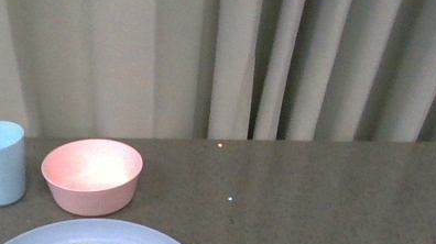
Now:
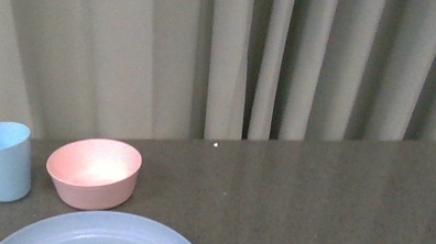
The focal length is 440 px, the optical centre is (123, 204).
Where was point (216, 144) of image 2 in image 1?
[220, 144]
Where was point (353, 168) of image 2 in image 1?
[365, 172]
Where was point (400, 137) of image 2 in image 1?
[413, 139]
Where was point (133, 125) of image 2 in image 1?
[134, 124]
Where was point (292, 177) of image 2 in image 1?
[300, 181]
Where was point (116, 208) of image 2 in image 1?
[114, 214]
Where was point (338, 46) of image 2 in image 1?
[351, 43]
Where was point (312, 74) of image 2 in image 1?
[322, 72]
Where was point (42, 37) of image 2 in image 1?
[38, 31]
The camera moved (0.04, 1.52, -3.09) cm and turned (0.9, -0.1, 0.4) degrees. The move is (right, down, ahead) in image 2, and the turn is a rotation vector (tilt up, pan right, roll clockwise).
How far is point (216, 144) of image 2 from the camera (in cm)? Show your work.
Same point in image 1: (220, 144)
Lens distortion: small
With the camera's turn undone = (220, 144) rotated by (-0.9, 0.1, -0.4) degrees = (220, 150)
Disparity in y = 150 − 144 = 6 px, too small to triangulate
Depth by eye ≈ 70.2 cm
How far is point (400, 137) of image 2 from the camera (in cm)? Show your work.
Same point in image 1: (413, 139)
Lens distortion: small
With the camera's turn undone = (413, 139) rotated by (-0.9, 0.1, -0.4) degrees = (413, 144)
Disparity in x = 413 − 400 = 13 px
Pixels from centre = 413 − 123 = 290 px
Depth = (focal length × move right − pixels from centre × move ahead) ÷ disparity = (440 × 0.04 − 290 × (-3.09)) ÷ 13 = (17.6 − (-896.1)) ÷ 13 = 913.7 ÷ 13 = 70.3 cm
